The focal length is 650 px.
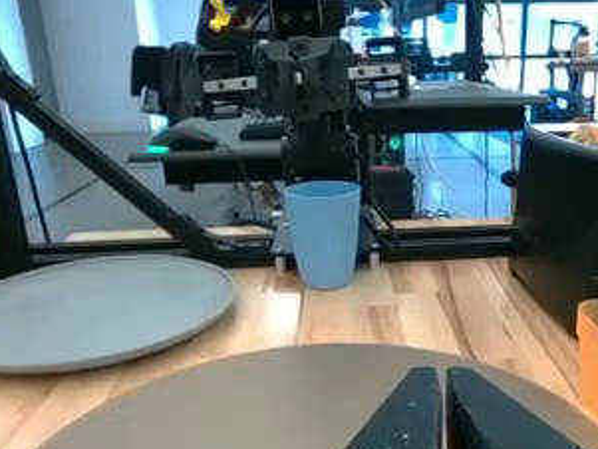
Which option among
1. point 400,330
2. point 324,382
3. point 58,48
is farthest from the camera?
point 58,48

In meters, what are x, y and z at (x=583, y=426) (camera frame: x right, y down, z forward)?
(0.188, 0.133, 0.396)

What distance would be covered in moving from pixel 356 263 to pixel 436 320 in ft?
0.623

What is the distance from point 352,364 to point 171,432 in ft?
0.493

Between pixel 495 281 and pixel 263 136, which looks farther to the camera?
pixel 263 136

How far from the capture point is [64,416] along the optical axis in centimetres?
47.1

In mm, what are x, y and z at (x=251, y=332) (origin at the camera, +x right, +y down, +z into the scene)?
(-41, 99, 588)

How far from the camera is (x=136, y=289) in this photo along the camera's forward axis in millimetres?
696

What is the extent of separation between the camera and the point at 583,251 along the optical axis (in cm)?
50.8

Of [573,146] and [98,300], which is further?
[98,300]

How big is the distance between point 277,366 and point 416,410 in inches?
17.21

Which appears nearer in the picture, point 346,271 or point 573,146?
point 573,146

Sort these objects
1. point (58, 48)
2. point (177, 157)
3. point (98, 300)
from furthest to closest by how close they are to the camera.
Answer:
point (58, 48) > point (177, 157) > point (98, 300)

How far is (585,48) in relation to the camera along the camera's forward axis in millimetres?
4670

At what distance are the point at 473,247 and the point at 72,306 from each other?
1.450ft

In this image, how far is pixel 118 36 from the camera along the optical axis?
5.680 meters

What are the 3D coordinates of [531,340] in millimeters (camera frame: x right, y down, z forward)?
(200, 100, 528)

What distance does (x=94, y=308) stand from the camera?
25.70 inches

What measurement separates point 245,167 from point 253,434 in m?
0.778

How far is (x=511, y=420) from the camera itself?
0.255ft

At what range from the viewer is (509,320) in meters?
0.572

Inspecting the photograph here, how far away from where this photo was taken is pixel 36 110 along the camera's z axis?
28.66 inches

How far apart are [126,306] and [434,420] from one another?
60.3 centimetres
